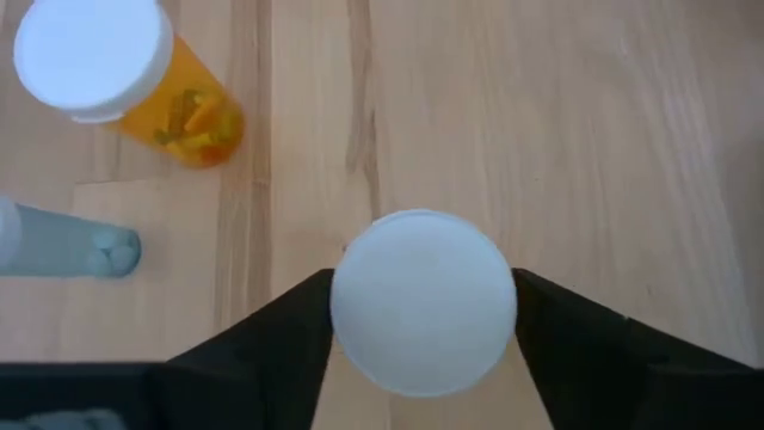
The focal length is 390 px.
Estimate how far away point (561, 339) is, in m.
0.079
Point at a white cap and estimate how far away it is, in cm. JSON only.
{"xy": [423, 284], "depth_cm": 9.2}
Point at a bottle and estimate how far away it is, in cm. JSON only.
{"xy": [108, 66], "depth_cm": 11.0}
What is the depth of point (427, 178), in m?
0.164
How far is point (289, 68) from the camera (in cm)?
17.8
